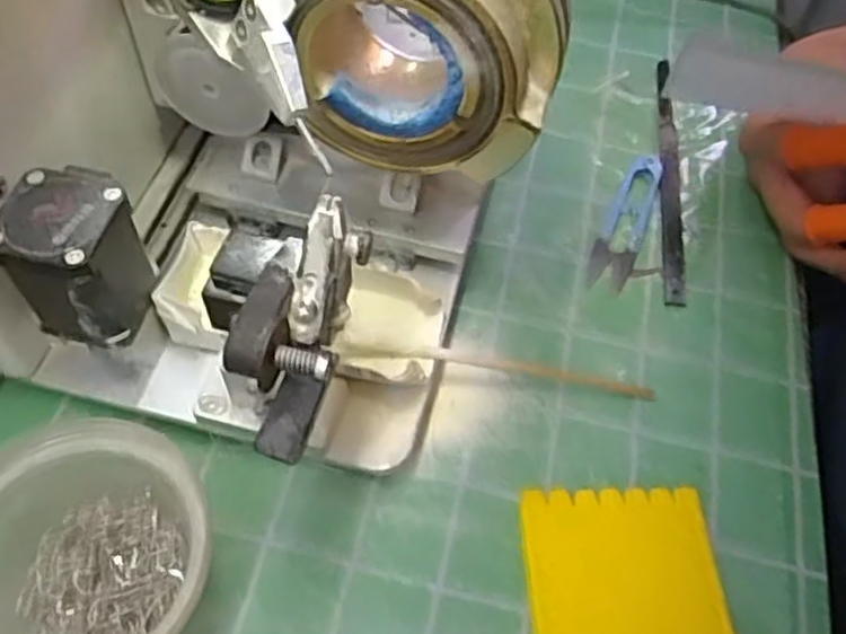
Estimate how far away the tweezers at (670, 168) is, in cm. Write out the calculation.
Edge pixels: (665, 59), (674, 305)
True size across the view ≈ 15.0 cm
Size in pixels = √((674 - 665)² + (305 - 59)²) = 246 px
Focal length ≈ 750 px
Depth = focal length × true size / size in pixels = 750 × 15.0 / 246 = 45.7 cm
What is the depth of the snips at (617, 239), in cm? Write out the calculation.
Edge pixels: (658, 158), (613, 288)
True size across the view ≈ 8.0 cm
Size in pixels = √((658 - 613)² + (288 - 158)²) = 138 px
Depth = focal length × true size / size in pixels = 750 × 8.0 / 138 = 43.5 cm
